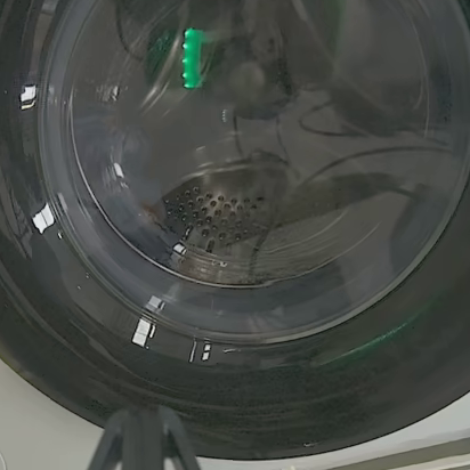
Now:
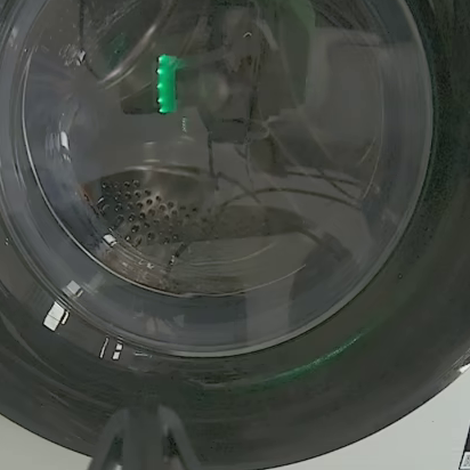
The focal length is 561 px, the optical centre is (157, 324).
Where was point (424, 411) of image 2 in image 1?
out of view
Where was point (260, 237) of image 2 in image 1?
[328, 208]
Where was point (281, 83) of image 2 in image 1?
[310, 55]
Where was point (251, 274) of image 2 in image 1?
[328, 246]
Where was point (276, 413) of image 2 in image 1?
[388, 376]
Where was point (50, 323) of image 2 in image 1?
[139, 339]
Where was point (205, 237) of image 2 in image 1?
[274, 222]
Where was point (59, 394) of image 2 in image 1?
[171, 403]
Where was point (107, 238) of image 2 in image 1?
[177, 249]
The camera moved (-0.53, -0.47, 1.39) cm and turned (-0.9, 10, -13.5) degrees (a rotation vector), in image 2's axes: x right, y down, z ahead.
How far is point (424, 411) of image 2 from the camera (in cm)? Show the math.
Match in image 1: out of view, so can't triangulate
Estimated depth ≈ 43.6 cm
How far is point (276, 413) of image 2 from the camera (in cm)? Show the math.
Match in image 1: (388, 376)
Lens distortion: small
Without the rotation = (388, 376) rotated by (0.9, -10, 13.5) degrees = (265, 403)
Parallax in x = 265 - 276 = -11 px
Pixels from centre = 265 - 157 = 108 px
Depth = (focal length * move right - pixels from centre * move ahead) / parallax = (561 * (-0.53) - 108 * 1.39) / (-11) = (-297.33 - 150.12) / (-11) = -447.45 / (-11) = 40.7 cm
